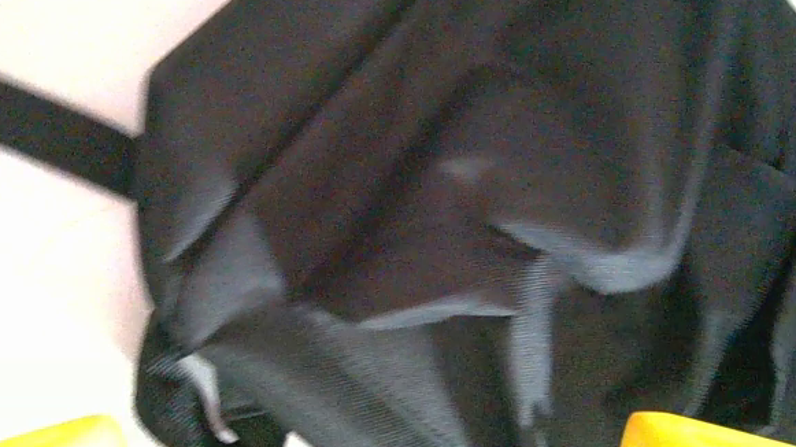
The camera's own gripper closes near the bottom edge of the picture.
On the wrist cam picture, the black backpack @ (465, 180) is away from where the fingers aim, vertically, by 1 centimeter up.
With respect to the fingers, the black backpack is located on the right.
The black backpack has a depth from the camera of 18 centimeters.
